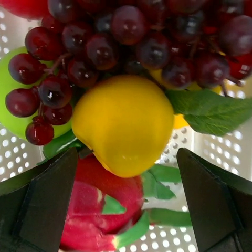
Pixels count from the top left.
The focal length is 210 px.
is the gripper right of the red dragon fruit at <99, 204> Yes.
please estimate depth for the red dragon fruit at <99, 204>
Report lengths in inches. 6.2 inches.
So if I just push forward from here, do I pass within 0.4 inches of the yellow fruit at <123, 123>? No.
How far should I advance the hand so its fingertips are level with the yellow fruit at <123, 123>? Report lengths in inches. Close to 0.3 inches.
